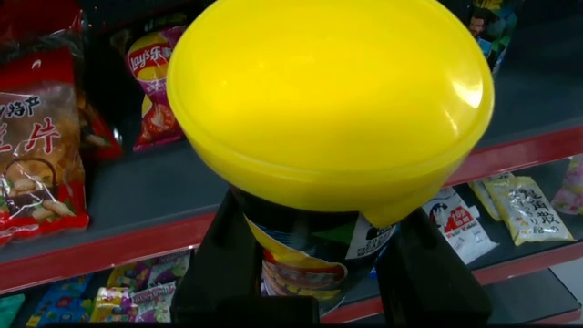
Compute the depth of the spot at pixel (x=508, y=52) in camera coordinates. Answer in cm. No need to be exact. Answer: 53
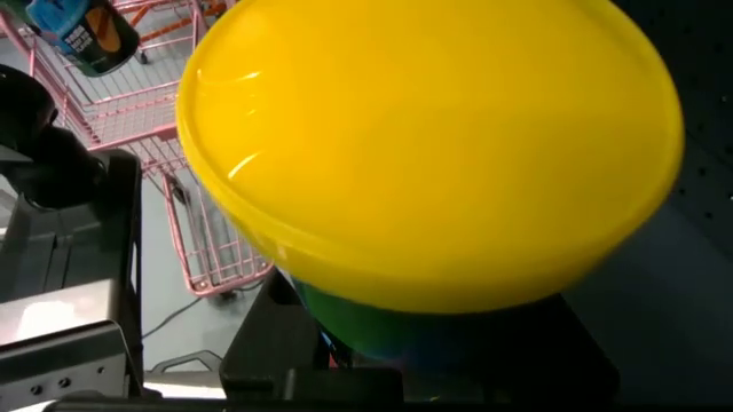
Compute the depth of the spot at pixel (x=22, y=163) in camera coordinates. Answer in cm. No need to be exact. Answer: 40
